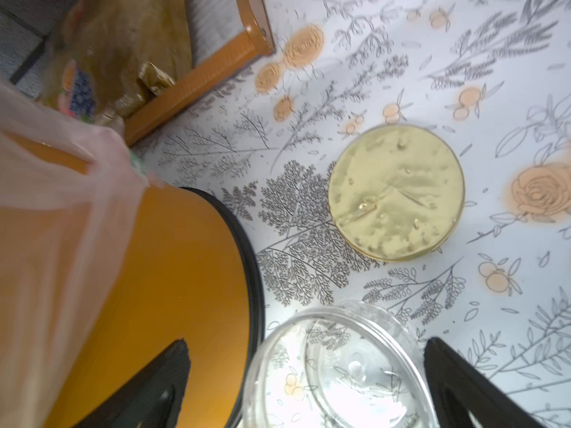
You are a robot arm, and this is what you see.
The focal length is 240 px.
Question: For this image, determine the depth of the spot at (x=431, y=235).
A: 137 millimeters B: 65 millimeters
Answer: A: 137 millimeters

Question: Note to self: check how much farther the spot at (x=484, y=39) is from the camera than the spot at (x=493, y=311).
A: 24 millimeters B: 46 millimeters
Answer: A: 24 millimeters

Question: From where this photo was taken, how far away is the spot at (x=232, y=333)?
A: 296 millimeters B: 162 millimeters C: 89 millimeters
Answer: B: 162 millimeters

Question: Distance, the spot at (x=484, y=39) to the spot at (x=232, y=333)?
A: 147 millimeters B: 245 millimeters
Answer: B: 245 millimeters

